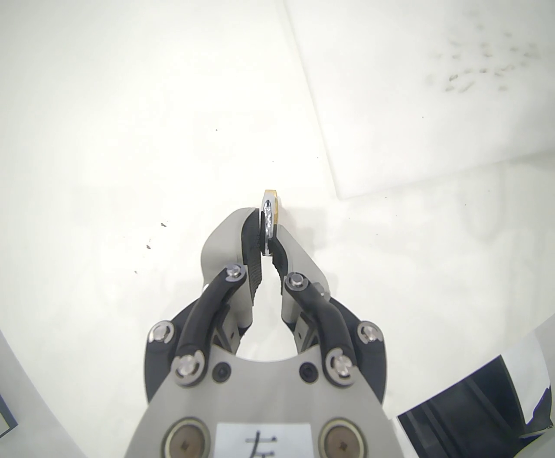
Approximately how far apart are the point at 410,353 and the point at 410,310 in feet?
0.134

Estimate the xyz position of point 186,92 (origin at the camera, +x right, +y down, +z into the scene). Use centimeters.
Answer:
(-6.8, -11.1, 16.4)

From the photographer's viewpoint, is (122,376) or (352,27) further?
(122,376)

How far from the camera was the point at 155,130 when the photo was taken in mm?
167

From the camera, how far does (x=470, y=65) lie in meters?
0.150

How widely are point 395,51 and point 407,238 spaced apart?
0.150 meters

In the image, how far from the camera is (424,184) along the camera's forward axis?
16.0 centimetres

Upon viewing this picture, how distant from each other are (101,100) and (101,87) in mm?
12

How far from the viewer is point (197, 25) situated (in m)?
0.159

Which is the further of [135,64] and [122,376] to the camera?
[122,376]

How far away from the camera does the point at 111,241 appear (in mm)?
176

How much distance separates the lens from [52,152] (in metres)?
0.172

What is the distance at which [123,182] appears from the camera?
0.563 feet

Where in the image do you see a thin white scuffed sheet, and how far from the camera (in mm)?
(434, 129), 156 mm

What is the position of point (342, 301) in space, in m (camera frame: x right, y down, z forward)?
(0.061, 0.061, 0.172)

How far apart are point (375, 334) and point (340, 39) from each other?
20.6 centimetres

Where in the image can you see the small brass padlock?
(271, 209)

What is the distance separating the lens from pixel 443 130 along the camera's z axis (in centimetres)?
15.6
